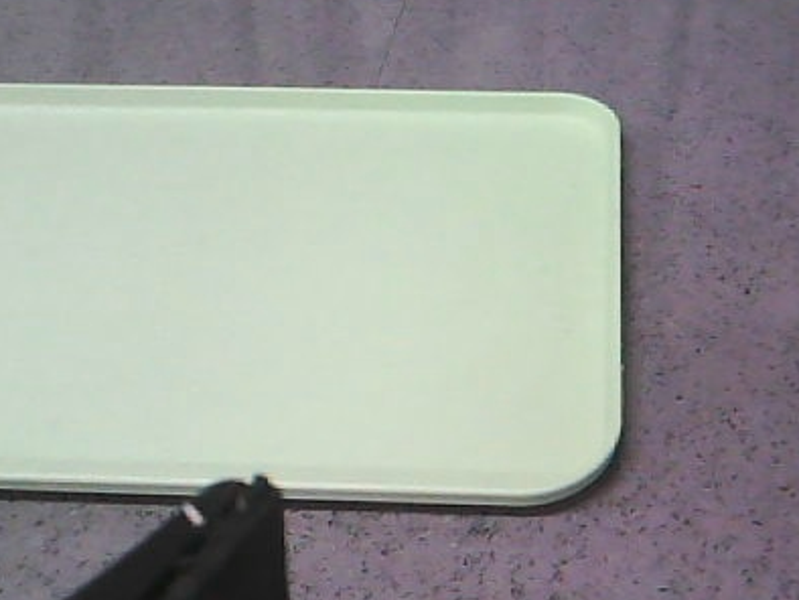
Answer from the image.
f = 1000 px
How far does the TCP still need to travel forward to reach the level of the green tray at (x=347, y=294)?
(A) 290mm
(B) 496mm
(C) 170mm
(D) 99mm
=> A
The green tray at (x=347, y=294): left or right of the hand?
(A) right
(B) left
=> B
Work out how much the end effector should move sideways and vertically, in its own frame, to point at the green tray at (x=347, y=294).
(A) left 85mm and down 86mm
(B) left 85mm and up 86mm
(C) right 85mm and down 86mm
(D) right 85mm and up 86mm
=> A
